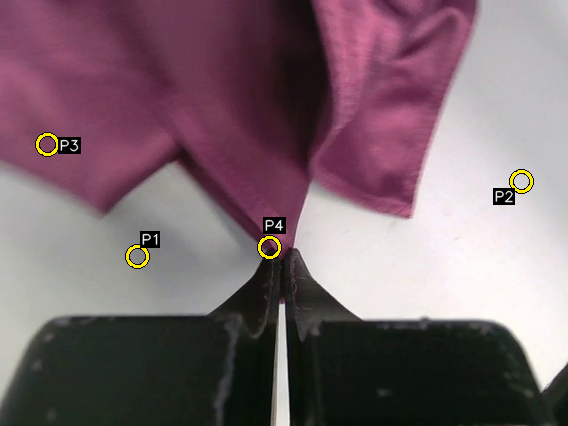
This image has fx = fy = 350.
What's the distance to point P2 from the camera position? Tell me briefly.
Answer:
Around 18.3cm.
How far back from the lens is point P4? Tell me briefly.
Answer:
Roughly 15.8cm from the viewpoint.
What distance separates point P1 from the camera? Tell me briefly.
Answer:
Estimated at 15.4cm.
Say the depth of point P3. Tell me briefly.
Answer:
Approximately 14.2cm.
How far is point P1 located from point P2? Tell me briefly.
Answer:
~20.0cm
